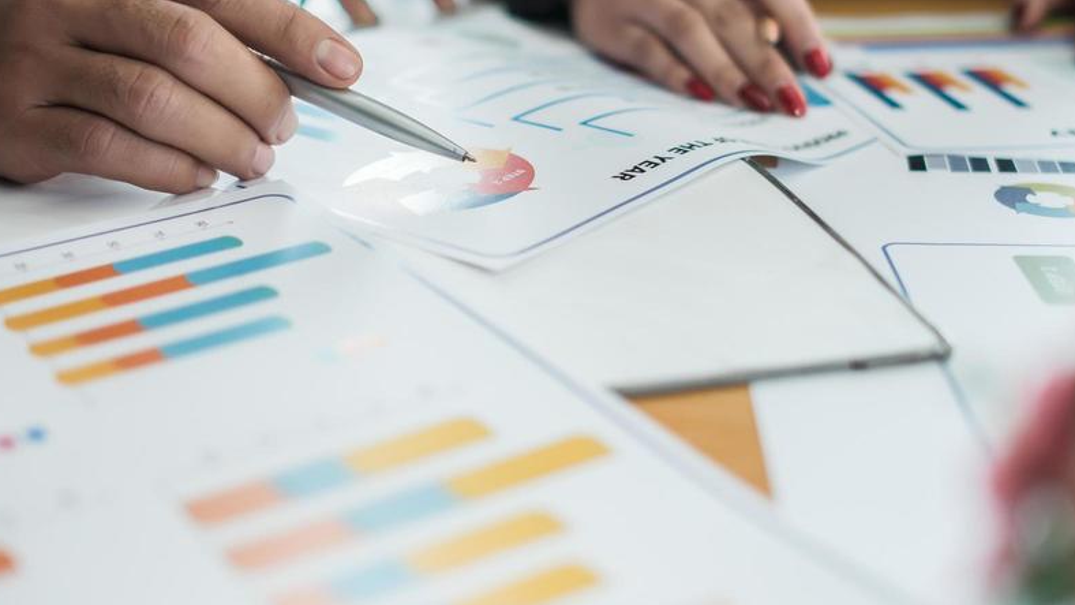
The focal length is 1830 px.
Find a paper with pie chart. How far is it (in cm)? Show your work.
Location: (529, 138)
Endpoints: (280, 150), (865, 126)
Size in the image = √((865 - 280)² + (150 - 126)²) = 585 px
True size ≈ 17.5 cm
Distance from the camera = focal length × true size / size in the image = 1830 × 17.5 / 585 = 54.7 cm
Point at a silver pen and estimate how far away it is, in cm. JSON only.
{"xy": [339, 96], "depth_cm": 51.6}
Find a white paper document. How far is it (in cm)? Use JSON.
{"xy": [111, 519], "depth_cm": 35.0}
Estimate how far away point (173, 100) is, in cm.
49.7
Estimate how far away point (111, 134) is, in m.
0.499
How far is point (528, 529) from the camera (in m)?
0.345
